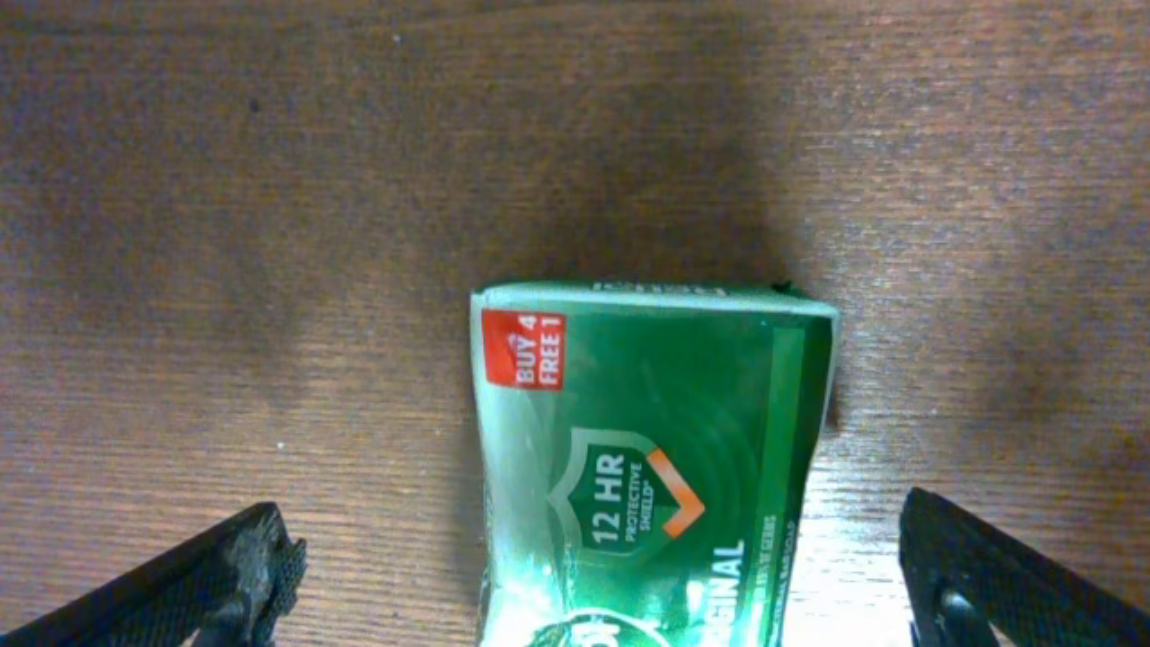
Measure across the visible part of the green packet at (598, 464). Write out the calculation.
True size ~ 4.8 cm
Endpoints: (486, 464), (807, 464)
Size in pixels = 807 - 486 = 321 px
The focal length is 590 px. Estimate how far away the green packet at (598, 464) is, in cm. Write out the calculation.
Distance from the camera = focal length * true size / size in pixels = 590 * 4.8 / 321 = 8.8 cm
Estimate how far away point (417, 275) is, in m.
0.115
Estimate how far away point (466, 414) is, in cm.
12.0
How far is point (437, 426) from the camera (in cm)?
12.1
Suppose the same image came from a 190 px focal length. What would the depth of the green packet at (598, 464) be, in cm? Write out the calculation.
Distance from the camera = focal length * true size / size in pixels = 190 * 4.8 / 321 = 2.8 cm
